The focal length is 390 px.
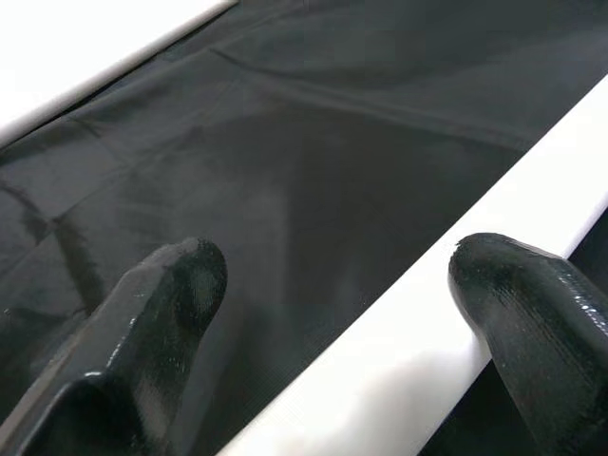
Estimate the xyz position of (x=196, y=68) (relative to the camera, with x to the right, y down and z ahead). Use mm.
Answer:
(-87, -127, 306)

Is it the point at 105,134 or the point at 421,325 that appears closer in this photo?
the point at 421,325

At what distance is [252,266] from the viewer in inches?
6.77

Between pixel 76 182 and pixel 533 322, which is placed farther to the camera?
pixel 76 182

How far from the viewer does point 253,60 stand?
11.31 inches

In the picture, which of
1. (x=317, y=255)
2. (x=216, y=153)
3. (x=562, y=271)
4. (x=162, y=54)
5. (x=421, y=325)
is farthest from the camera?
(x=162, y=54)

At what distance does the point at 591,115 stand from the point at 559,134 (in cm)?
1.5

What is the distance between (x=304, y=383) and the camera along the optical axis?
0.093 metres

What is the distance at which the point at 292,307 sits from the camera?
0.504 ft

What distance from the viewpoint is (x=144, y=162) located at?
246 millimetres

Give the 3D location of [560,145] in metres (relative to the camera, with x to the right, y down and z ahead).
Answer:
(0.083, -0.028, 0.127)

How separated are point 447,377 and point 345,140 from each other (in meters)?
0.139

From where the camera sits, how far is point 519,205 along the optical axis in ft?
0.376

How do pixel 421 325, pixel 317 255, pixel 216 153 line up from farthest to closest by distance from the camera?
1. pixel 216 153
2. pixel 317 255
3. pixel 421 325

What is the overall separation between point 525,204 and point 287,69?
0.199m

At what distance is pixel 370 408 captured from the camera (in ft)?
0.281

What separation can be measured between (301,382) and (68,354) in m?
0.053

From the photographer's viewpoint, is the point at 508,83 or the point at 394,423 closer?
the point at 394,423

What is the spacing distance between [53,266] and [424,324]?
0.203m

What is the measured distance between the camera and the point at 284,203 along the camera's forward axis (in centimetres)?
18.5

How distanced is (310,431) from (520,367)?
4.5 centimetres

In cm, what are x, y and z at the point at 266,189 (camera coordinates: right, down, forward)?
(-2.0, -2.0, 19.5)

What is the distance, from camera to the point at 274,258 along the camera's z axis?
0.170 m
